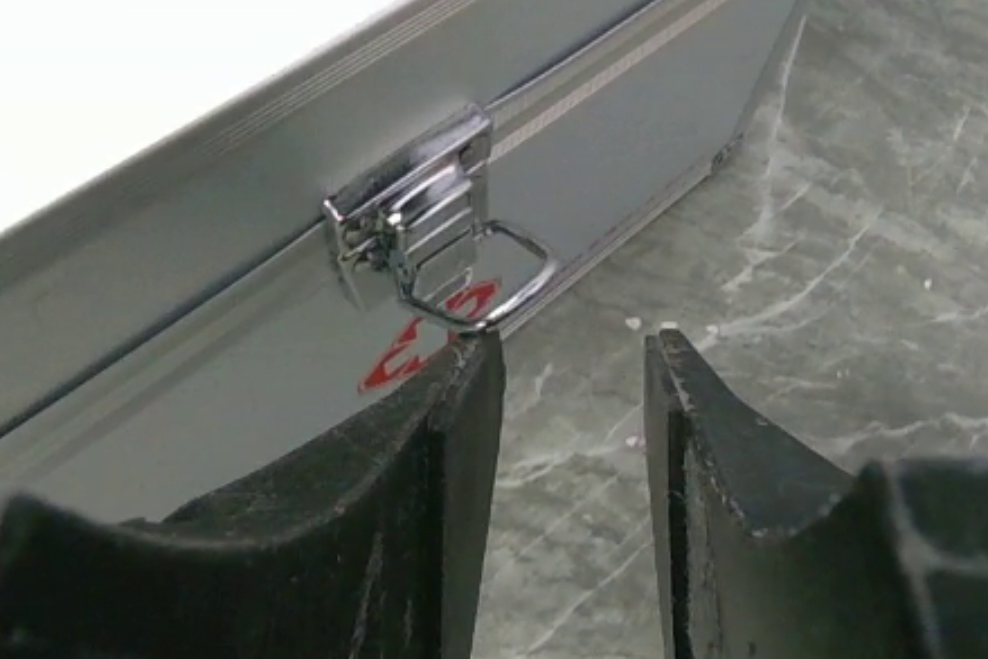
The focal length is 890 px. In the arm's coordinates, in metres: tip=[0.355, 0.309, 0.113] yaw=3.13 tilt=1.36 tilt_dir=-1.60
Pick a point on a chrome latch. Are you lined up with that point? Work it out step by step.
Chrome latch: pixel (412, 223)
Spot straight below the gripper: (553, 475)
Gap right in the image: about -0.030 m
Gap up in the image: about 0.013 m
Image right, in the arm's axes = (cos(yaw), sin(yaw)) = (cos(3.13), sin(3.13)) = (-1.000, 0.012)
Image up, in the arm's axes = (-sin(yaw), cos(yaw)) = (-0.012, -1.000)
Move = gap right * image right + gap up * image up = -0.030 * (-1.000, 0.012) + 0.013 * (-0.012, -1.000) = (0.030, -0.013) m
New position = tip + move = (0.355, 0.309) + (0.030, -0.013) = (0.385, 0.296) m
Distance to move = sqrt(0.030^2 + (-0.013)^2) = 0.033 m
Lined up (within 0.02 m)? 0.033 >= 0.02, so no
